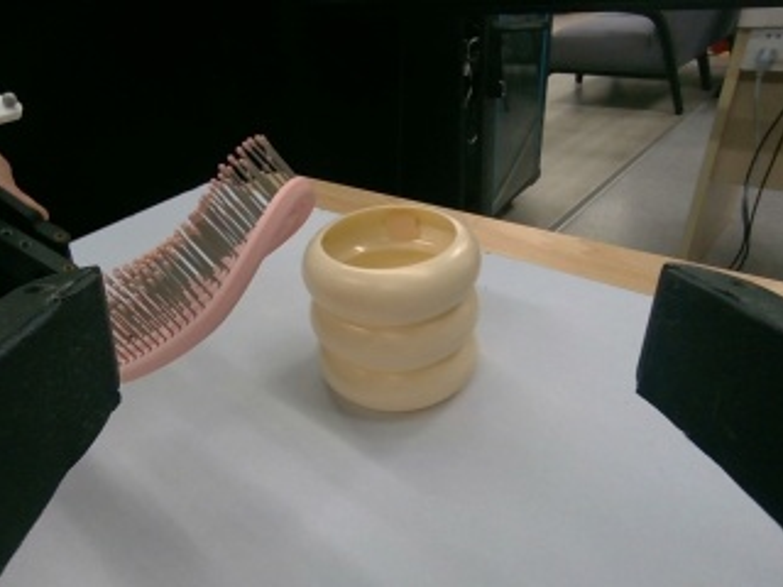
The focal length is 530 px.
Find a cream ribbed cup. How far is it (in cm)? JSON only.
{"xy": [402, 336], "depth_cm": 29.3}
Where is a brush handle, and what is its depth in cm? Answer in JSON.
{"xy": [292, 204], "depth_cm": 18.1}
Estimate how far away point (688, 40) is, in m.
2.847
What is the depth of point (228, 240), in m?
0.188
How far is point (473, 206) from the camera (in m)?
1.763
